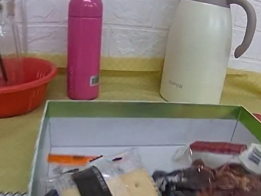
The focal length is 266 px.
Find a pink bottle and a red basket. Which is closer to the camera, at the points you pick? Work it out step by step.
Pink bottle: pixel (84, 46), depth: about 45.1 cm
Red basket: pixel (6, 88), depth: about 36.1 cm
Comparison: 36.1 < 45.1
Closer to the camera: red basket
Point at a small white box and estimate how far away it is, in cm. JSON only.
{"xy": [256, 156], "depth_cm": 28.2}
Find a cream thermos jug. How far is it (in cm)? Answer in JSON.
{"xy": [202, 41], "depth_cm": 44.9}
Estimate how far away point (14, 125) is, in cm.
39.0
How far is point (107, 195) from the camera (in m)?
0.147
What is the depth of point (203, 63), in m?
0.467
